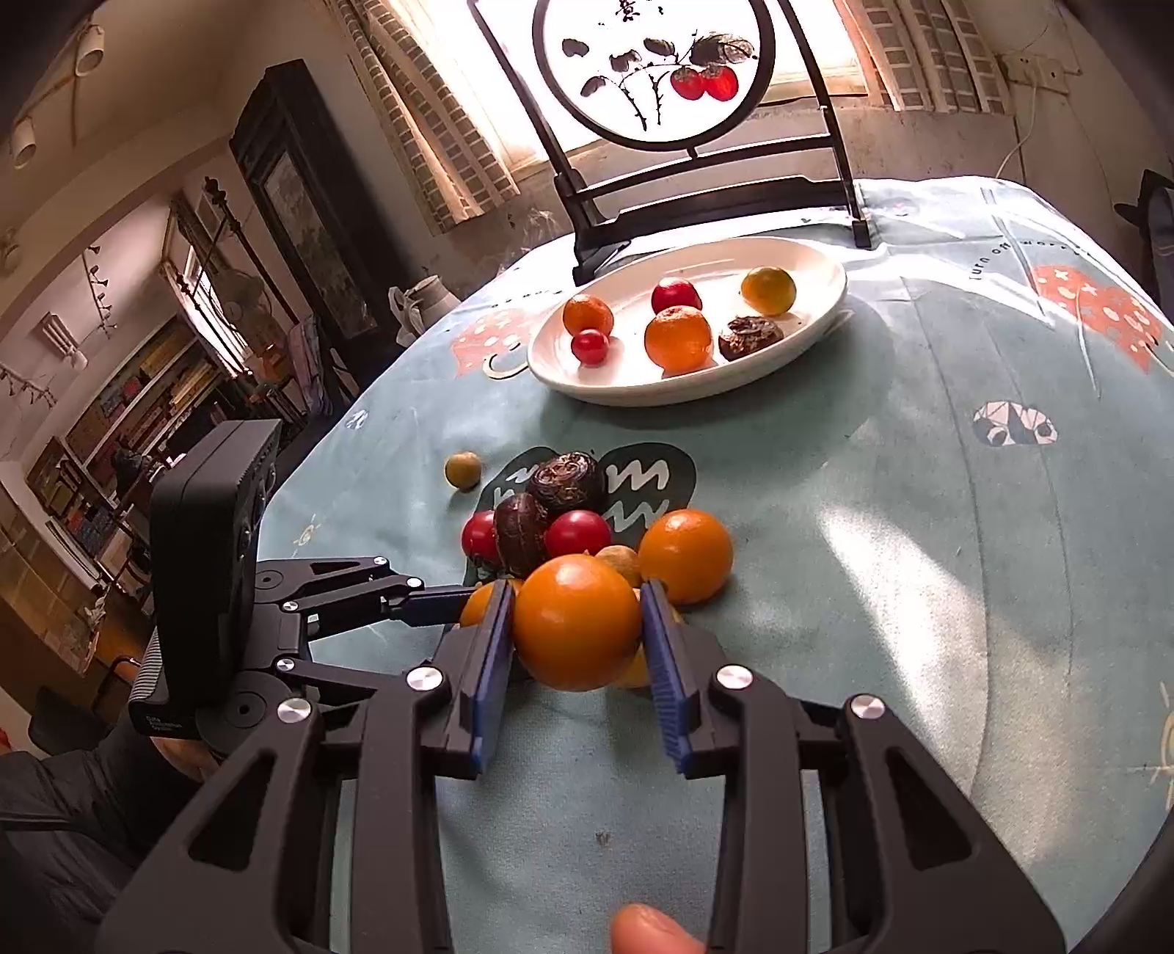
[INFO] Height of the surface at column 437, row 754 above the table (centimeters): 10
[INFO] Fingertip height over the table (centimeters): 6
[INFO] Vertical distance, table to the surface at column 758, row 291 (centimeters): 3
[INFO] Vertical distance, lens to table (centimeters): 16
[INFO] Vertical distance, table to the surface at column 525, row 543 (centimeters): 3
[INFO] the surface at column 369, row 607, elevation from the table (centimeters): 5
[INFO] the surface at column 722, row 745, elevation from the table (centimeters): 8
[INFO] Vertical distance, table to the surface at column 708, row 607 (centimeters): 0
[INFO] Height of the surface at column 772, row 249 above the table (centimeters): 2
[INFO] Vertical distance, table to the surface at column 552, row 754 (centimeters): 0
